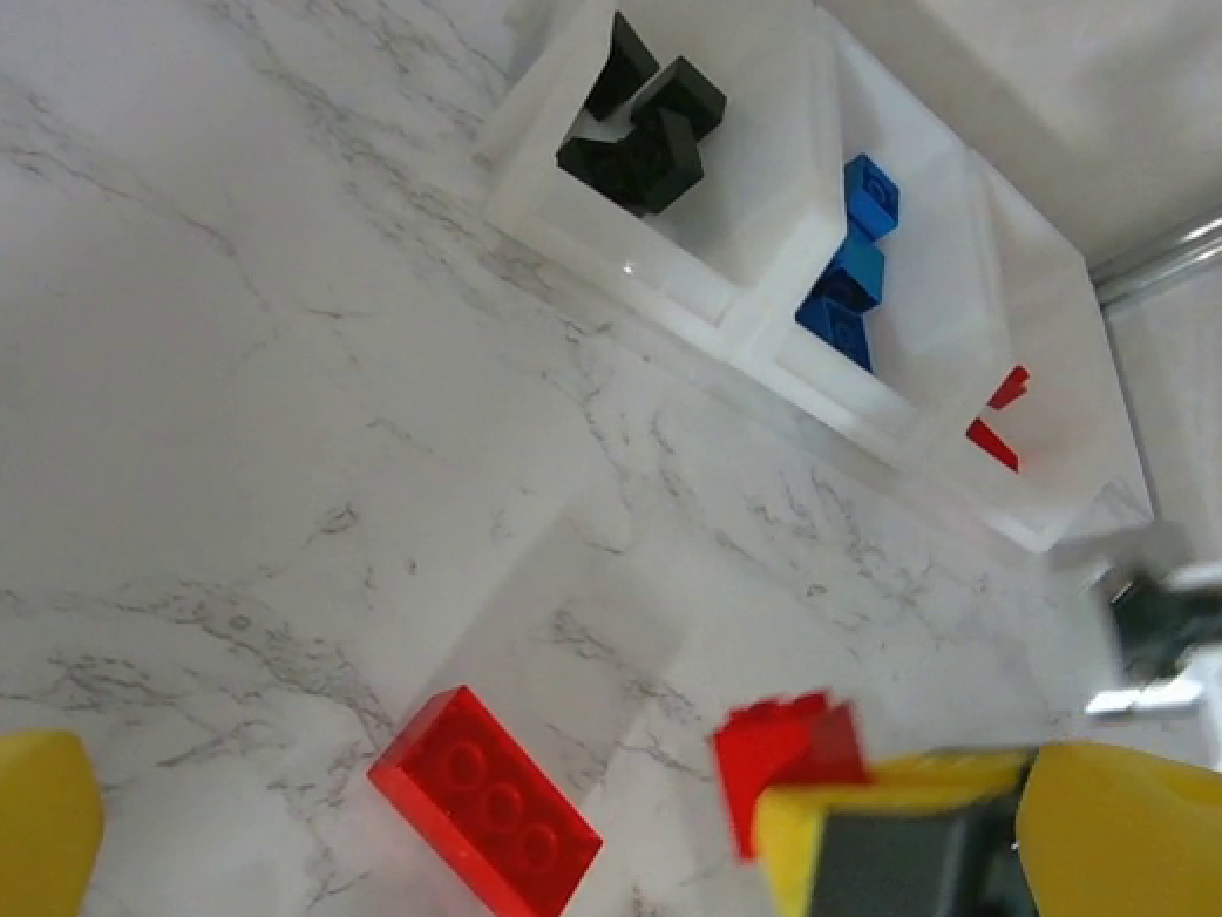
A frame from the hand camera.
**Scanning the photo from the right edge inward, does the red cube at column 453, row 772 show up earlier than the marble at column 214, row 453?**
yes

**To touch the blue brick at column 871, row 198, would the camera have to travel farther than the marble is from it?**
yes

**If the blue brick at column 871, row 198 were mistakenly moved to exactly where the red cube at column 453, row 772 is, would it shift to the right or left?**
left

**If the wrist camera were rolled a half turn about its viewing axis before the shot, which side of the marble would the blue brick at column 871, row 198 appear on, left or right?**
left

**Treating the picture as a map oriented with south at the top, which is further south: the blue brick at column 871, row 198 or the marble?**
the blue brick

